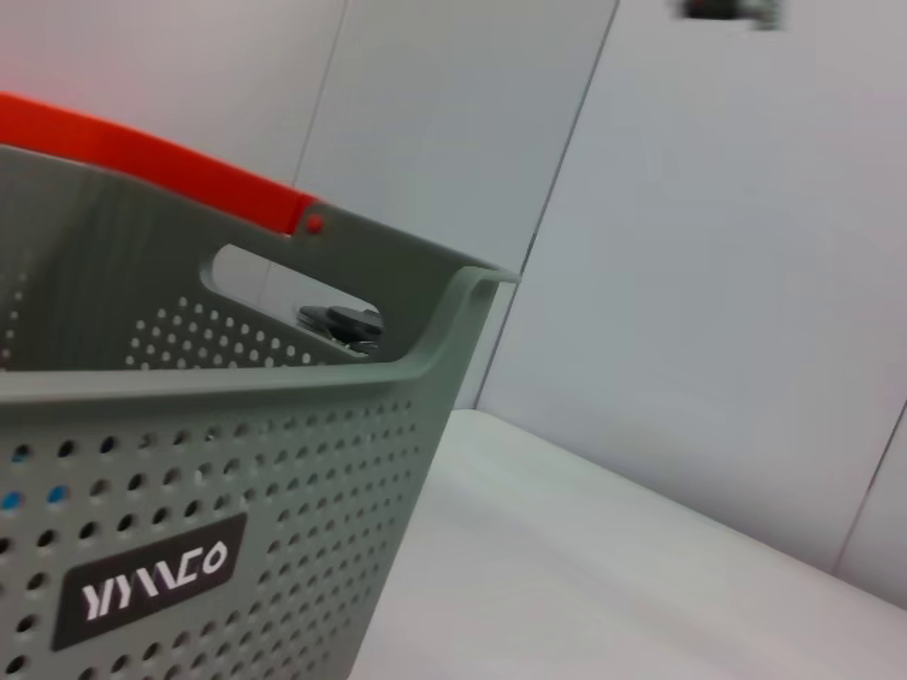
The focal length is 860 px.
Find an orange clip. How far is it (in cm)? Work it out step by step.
Location: (158, 162)
Edge pixels: (147, 180), (161, 137)
Size in the image = sqrt((161 - 147)^2 + (180 - 137)^2) = 45 px
Actual size ≈ 2.3 cm
Distance from the camera = focal length * actual size / size in the image = 860 * 2.3 / 45 = 44.0 cm
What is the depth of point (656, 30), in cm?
87.3
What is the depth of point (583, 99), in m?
0.91
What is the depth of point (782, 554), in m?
0.81
